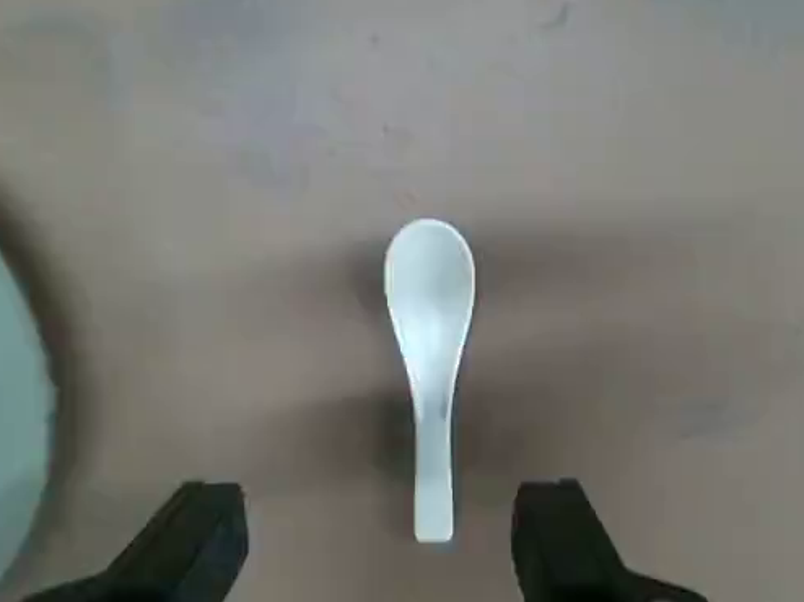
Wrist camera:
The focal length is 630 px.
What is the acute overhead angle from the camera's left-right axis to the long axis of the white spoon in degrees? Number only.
90
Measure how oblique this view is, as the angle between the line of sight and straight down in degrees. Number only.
11
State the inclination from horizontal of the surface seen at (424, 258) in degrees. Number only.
7
